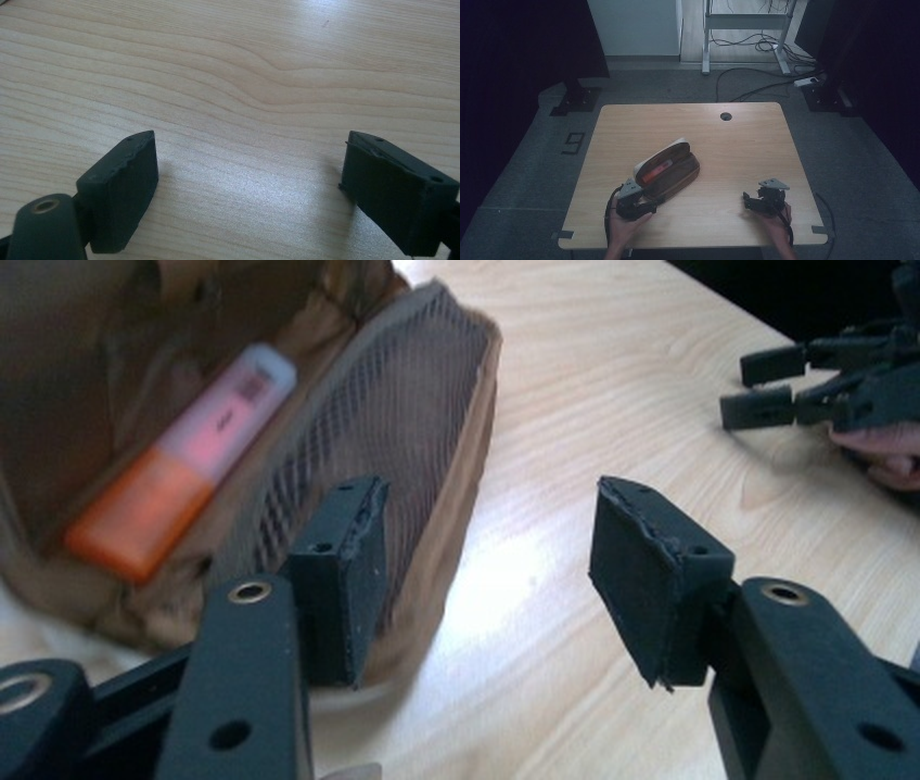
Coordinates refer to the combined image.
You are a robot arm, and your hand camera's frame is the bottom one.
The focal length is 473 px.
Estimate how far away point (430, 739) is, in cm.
15.1
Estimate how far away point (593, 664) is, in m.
0.183
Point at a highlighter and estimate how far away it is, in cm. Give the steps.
Pixel: (185, 465)
Edges: (159, 439), (215, 485)
Size in pixels = sqrt((215 - 159)**2 + (485 - 439)**2) = 72 px
Physical size ~ 2.5 cm
Depth = focal length * physical size / size in pixels = 473 * 2.5 / 72 = 16.4 cm
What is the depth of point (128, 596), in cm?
14.8
